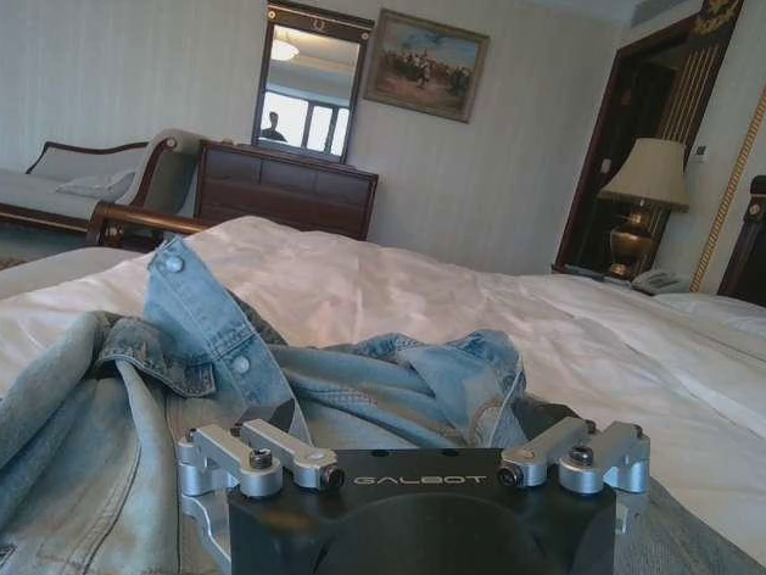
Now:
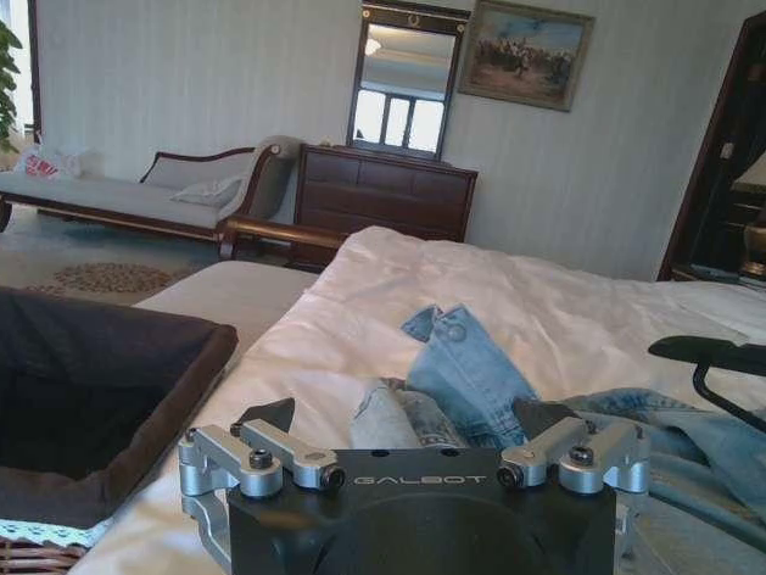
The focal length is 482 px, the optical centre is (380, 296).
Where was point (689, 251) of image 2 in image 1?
[576, 256]
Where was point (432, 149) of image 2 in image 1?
[339, 152]
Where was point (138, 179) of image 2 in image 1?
[24, 170]
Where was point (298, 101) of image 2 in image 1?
[202, 98]
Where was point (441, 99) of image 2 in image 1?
[347, 105]
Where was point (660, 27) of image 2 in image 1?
[547, 50]
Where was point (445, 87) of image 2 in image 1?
[350, 93]
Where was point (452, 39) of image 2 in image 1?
[356, 46]
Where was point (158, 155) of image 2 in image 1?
[48, 145]
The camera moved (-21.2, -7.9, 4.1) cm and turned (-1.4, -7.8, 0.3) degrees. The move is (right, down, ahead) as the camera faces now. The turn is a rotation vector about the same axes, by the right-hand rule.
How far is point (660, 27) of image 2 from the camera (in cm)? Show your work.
Match in image 1: (547, 50)
Lens distortion: small
Corrected for the turn = (547, 50) rotated by (1.4, 7.8, -0.3) degrees = (626, 18)
Shift in x = 626 - 660 = -34 px
Pixels from centre = 626 - 380 = 246 px
Depth = (focal length * move right - pixels from centre * move ahead) / shift = (482 * (-21.2) - 246 * 4.1) / (-34) = (-10218.4 - 1008.6) / (-34) = -11227 / (-34) = 330.2 cm
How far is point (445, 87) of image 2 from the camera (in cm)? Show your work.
Match in image 1: (350, 93)
Lens distortion: small
Corrected for the turn = (350, 93) rotated by (1.4, 7.8, -0.3) degrees = (415, 79)
Shift in x = 415 - 445 = -30 px
Pixels from centre = 415 - 380 = 35 px
Depth = (focal length * move right - pixels from centre * move ahead) / shift = (482 * (-21.2) - 35 * 4.1) / (-30) = (-10218.4 - 143.5) / (-30) = -10361.9 / (-30) = 345.4 cm
